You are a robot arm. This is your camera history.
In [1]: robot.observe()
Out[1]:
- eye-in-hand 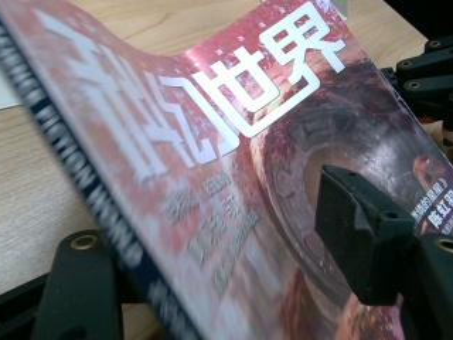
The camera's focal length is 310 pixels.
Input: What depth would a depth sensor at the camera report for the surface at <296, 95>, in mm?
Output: 151 mm
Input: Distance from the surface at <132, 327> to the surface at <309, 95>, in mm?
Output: 126 mm
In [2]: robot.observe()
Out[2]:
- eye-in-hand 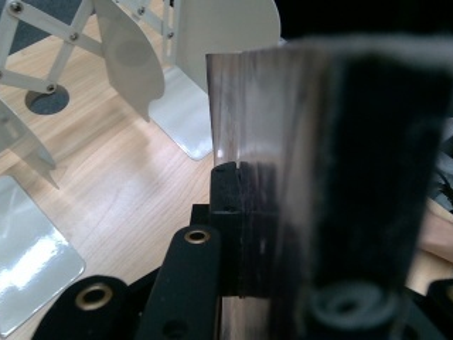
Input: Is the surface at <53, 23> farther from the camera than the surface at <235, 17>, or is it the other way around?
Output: The surface at <235, 17>
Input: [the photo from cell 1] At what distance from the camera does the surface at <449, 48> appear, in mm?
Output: 178 mm
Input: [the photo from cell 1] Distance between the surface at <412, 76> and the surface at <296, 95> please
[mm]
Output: 80 mm
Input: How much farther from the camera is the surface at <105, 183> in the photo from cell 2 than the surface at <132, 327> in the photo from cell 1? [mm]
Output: 234 mm
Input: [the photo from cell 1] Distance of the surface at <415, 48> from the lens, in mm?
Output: 310 mm
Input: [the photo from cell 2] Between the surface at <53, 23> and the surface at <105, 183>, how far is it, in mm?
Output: 162 mm
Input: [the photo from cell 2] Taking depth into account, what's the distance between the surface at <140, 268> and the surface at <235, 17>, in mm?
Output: 270 mm
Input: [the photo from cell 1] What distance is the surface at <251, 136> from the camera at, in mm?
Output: 140 mm
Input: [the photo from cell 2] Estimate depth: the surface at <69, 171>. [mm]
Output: 333 mm
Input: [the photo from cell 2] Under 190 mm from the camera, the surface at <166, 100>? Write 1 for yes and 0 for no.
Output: 0
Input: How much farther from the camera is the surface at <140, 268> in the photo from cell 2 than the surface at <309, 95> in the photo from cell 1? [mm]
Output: 152 mm
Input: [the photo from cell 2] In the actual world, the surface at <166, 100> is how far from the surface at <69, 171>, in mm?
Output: 150 mm
